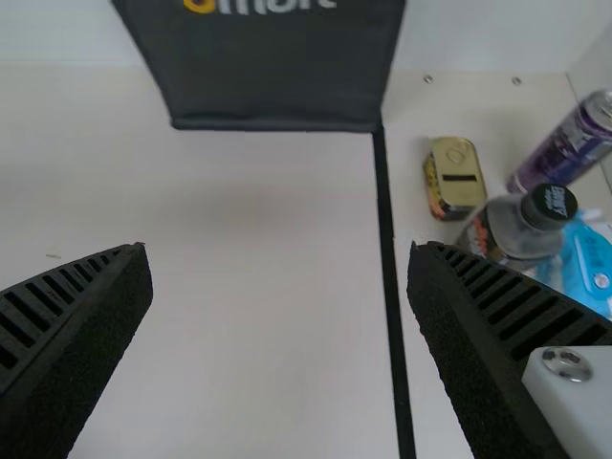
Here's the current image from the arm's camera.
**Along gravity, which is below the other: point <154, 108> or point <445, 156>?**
The one that's lower is point <154, 108>.

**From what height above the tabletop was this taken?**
The lens's height over the tabletop is 17.2 inches.

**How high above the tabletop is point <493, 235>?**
Point <493, 235> is 4.2 inches above the tabletop.

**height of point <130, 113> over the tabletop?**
Measured up from the tabletop, point <130, 113> is at 0.0 inches.

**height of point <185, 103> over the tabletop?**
Point <185, 103> is 1.8 inches above the tabletop.

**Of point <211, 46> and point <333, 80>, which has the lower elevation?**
The one that's lower is point <333, 80>.

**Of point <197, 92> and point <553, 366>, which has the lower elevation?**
Of point <197, 92> and point <553, 366>, point <197, 92> is lower.

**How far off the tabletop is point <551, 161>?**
Point <551, 161> is 3.0 inches above the tabletop.

